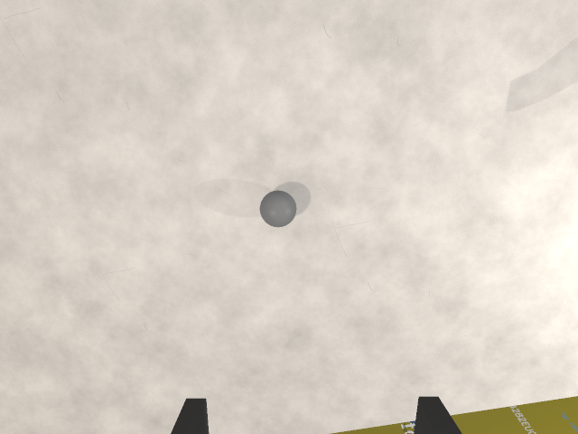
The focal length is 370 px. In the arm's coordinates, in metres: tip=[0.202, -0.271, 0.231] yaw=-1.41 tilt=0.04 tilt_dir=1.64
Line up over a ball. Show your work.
Ball: at (278, 208)
Going straight down, the gripper lands at: (302, 199)
Error right in the image ≈ -0.026 m
Error up in the image ≈ -0.001 m
Image right, in the arm's axes = (cos(yaw), sin(yaw)) = (cos(-1.41), sin(-1.41)) = (0.160, -0.987)
Image up, in the arm's axes = (-sin(yaw), cos(yaw)) = (0.987, 0.160)
Move = error right · image right + error up · image up = -0.026 · (0.160, -0.987) + (-0.001) · (0.987, 0.160) = (-0.005, 0.026) m
Goal = tip + move = (0.202, -0.271) + (-0.005, 0.026) = (0.197, -0.245) m
Distance to move = √((-0.005)² + 0.026²) = 0.026 m
Lined up to begin with (within 0.02 m)? 0.026 ≥ 0.02, so no
